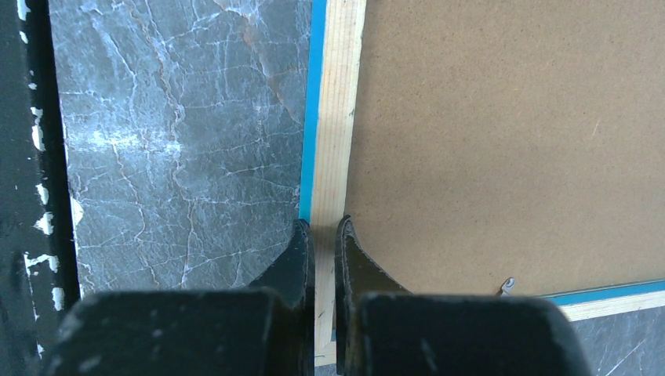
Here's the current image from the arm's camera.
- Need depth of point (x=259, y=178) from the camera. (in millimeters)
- 147 mm
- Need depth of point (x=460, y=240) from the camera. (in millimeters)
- 182 mm
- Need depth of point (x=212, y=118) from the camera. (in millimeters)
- 133 mm
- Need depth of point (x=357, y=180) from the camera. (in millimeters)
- 153 mm
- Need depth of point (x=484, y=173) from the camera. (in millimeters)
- 171 mm
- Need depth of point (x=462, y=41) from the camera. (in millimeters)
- 144 mm
